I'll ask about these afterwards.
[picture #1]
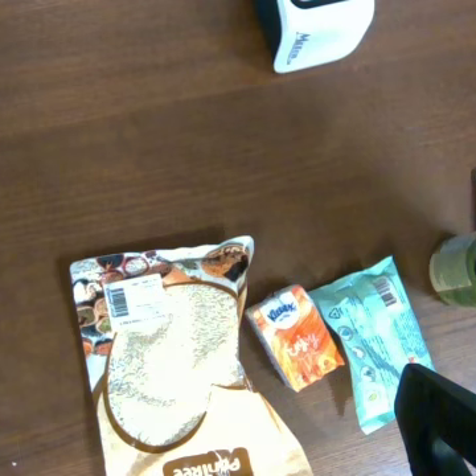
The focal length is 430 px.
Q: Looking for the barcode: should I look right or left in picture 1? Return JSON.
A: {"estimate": "right"}
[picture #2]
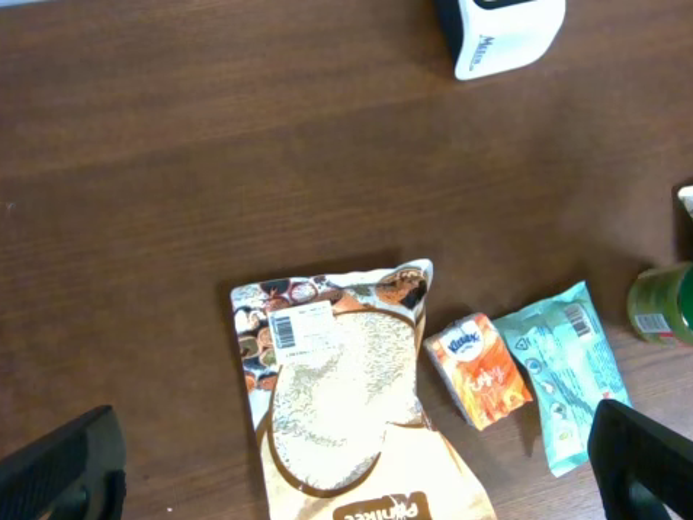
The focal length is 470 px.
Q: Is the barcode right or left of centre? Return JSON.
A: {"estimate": "right"}
